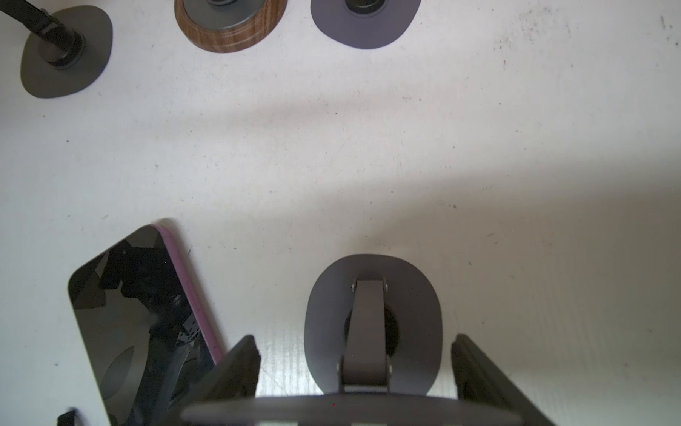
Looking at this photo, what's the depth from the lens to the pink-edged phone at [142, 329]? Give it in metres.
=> 0.170 m
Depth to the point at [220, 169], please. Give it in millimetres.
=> 192 mm
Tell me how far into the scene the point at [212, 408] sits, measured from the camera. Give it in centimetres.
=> 7.2 cm
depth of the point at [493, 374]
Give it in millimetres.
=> 73 mm
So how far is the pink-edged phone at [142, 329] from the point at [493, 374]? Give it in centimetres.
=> 19.8 cm
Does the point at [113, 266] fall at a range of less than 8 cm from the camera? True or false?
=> False
